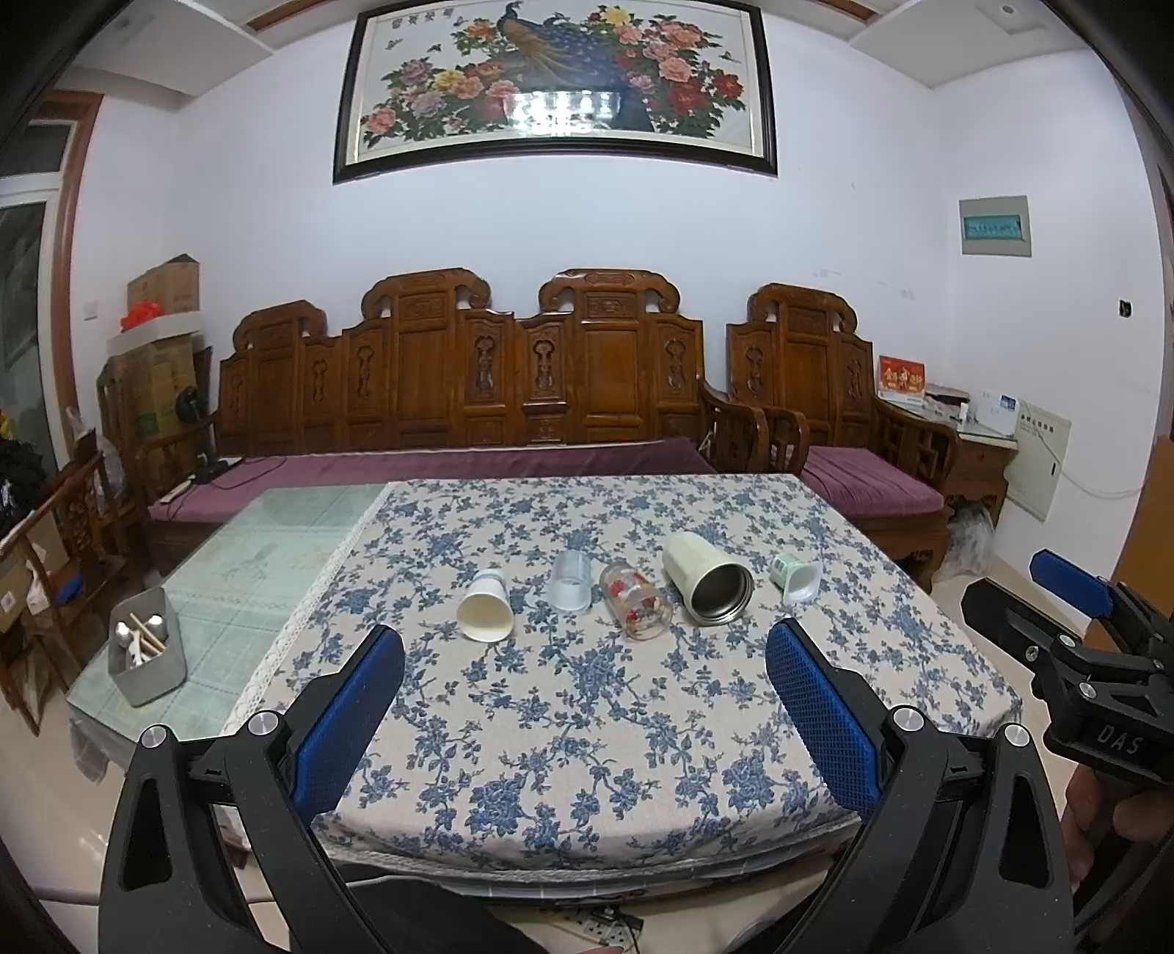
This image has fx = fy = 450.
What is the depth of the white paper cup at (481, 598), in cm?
56.6
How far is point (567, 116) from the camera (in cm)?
127.5
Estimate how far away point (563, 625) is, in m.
0.564
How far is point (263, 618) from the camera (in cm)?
52.9
